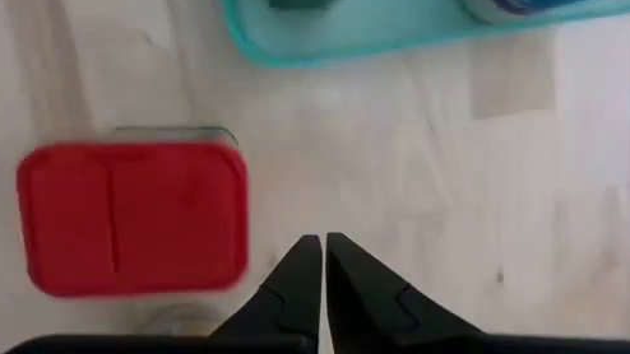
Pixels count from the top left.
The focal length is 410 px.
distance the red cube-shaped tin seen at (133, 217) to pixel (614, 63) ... 255 millimeters
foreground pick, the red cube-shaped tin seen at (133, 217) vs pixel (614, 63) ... The red cube-shaped tin seen at (133, 217)
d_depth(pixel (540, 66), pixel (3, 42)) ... 59 millimeters
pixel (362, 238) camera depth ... 221 millimeters
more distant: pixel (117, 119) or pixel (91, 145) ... Pixel (117, 119)
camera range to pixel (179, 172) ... 114 millimeters
